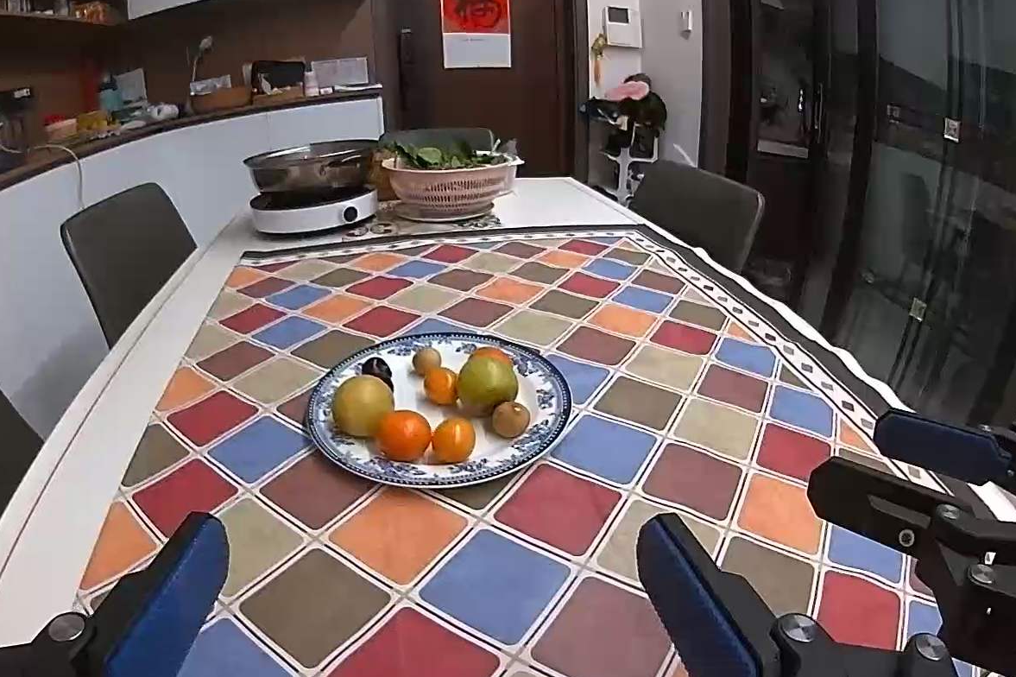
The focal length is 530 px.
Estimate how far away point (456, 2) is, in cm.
205.5
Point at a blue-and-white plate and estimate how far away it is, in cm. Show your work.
Pixel: (546, 394)
Endpoints: (306, 416), (571, 405)
Size in pixels = √((571 - 306)² + (416 - 405)²) = 265 px
Actual size ≈ 21.5 cm
Depth = focal length × actual size / size in pixels = 530 × 21.5 / 265 = 43.0 cm
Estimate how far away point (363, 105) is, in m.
1.877
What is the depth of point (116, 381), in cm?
51.3
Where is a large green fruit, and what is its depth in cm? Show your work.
Pixel: (489, 382)
Endpoints: (457, 385), (517, 385)
Size in pixels = 517 - 457 = 60 px
Actual size ≈ 4.6 cm
Depth = focal length × actual size / size in pixels = 530 × 4.6 / 60 = 40.6 cm
